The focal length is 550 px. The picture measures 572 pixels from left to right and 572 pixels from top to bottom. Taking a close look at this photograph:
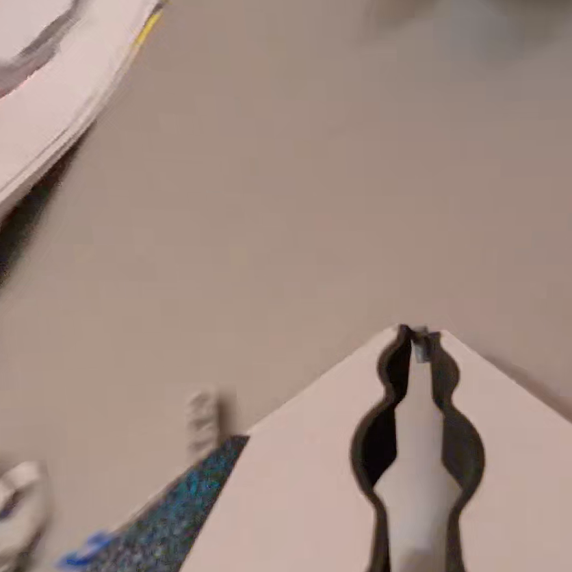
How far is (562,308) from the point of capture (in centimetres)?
15.8

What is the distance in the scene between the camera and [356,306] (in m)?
0.19

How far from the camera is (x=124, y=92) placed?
28.5 centimetres

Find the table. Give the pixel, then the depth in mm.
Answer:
(405, 176), 205 mm

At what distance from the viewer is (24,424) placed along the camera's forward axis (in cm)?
22.5

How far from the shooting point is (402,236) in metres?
0.19

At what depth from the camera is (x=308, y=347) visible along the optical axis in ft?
0.62

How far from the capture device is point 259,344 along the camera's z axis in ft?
0.65
